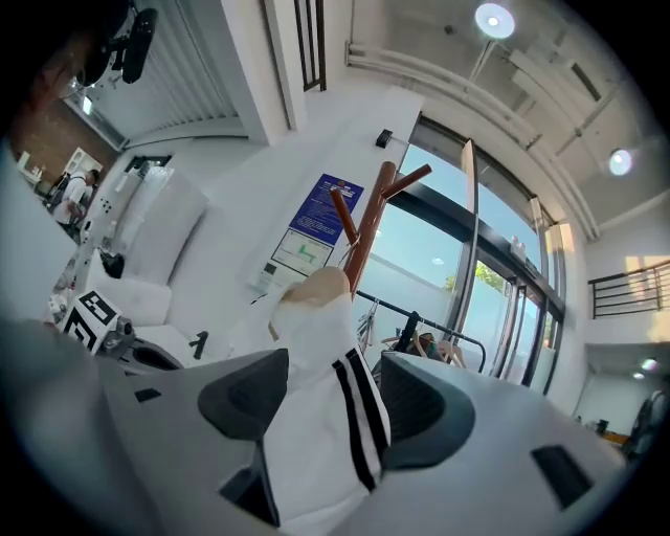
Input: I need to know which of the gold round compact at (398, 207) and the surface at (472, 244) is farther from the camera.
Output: I don't see any gold round compact in this image.
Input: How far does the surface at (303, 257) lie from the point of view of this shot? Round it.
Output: 86 cm.
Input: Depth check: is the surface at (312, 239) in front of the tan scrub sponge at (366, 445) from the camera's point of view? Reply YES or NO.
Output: No tan scrub sponge in view, so I can't say.
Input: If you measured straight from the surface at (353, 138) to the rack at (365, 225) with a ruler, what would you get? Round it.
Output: 131 cm.
